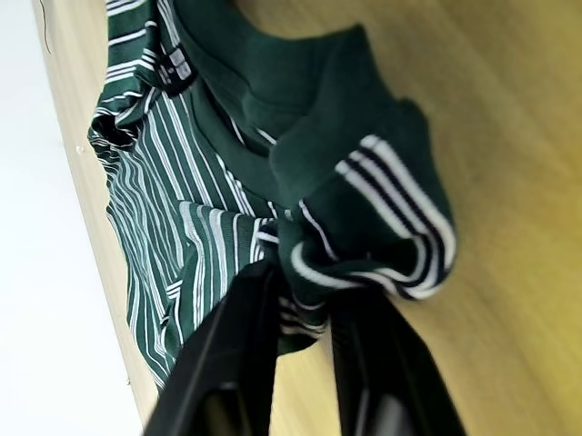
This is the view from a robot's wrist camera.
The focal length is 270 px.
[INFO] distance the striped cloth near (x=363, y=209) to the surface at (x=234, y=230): 73 mm
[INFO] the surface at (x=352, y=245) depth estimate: 68 mm
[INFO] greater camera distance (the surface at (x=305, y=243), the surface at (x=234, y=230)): The surface at (x=234, y=230)
